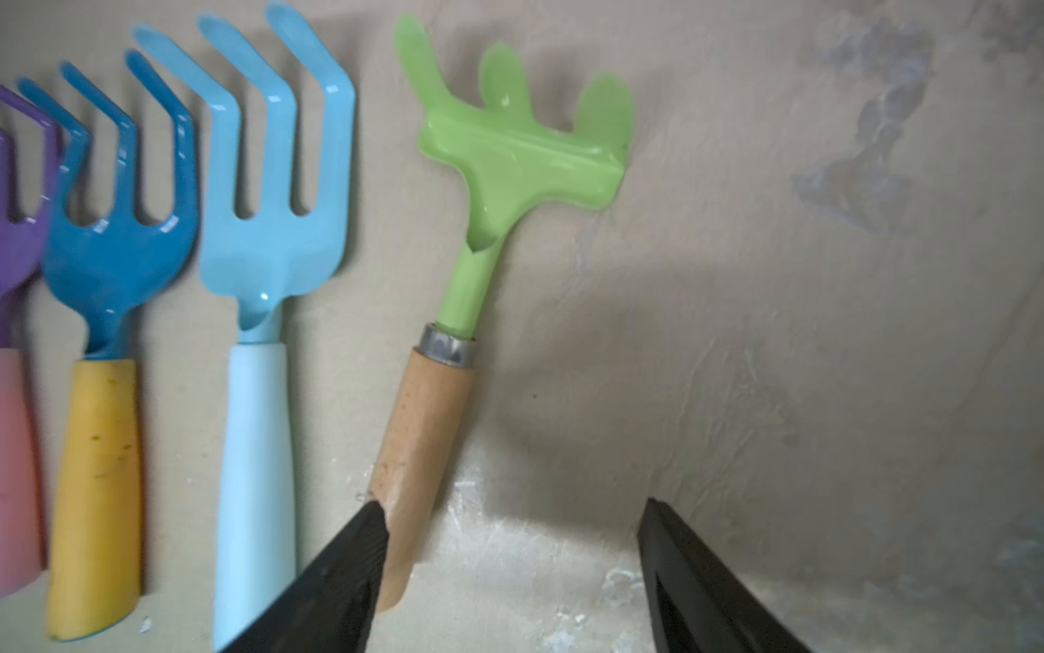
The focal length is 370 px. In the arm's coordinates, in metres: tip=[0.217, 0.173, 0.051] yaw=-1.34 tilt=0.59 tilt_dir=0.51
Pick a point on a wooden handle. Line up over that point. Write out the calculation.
Wooden handle: pixel (436, 386)
Going straight down, the gripper lands at: (536, 487)
Offset right in the picture ~ -0.031 m
Offset up in the picture ~ 0.034 m
Picture right, in the arm's axes = (cos(yaw), sin(yaw)) = (cos(-1.34), sin(-1.34)) = (0.229, -0.973)
Picture up, in the arm's axes = (-sin(yaw), cos(yaw)) = (0.973, 0.229)
Move = offset right * picture right + offset up * picture up = -0.031 * (0.229, -0.973) + 0.034 * (0.973, 0.229) = (0.026, 0.038) m
New position = tip + move = (0.217, 0.173) + (0.026, 0.038) = (0.243, 0.211) m
Distance to move = sqrt(0.026**2 + 0.038**2) = 0.046 m
Lined up before moving (within 0.02 m)? 0.046 >= 0.02, so no
